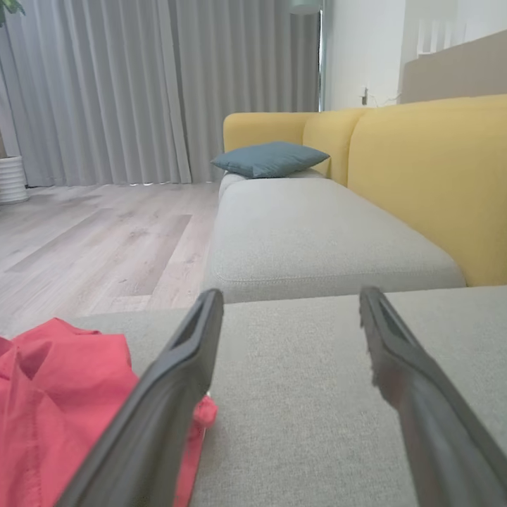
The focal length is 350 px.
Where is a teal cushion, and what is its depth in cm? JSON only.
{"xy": [275, 159], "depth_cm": 170.8}
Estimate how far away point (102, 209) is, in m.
2.587
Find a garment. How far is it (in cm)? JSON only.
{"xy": [12, 453], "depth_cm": 17.2}
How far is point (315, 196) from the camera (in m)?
1.231
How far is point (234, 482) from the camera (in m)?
0.245
